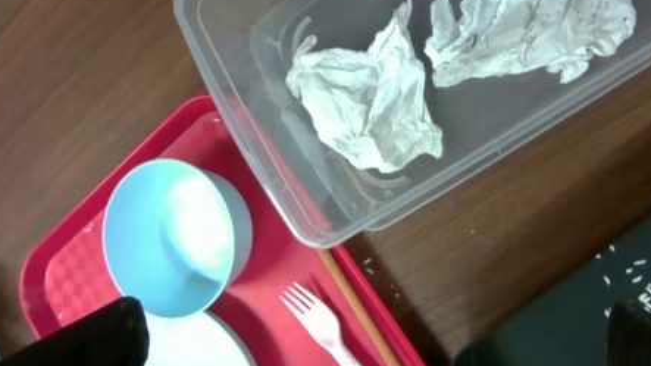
To line up with the fork at (x=309, y=309), the gripper must shift left.
The axial distance from the jaws to the small light blue dish at (x=178, y=222) is 0.264m.
From the hand's current position, the small light blue dish at (x=178, y=222) is to the left.
The forward distance from the fingertips along the approach axis to the fork at (x=309, y=309) is 0.205m.
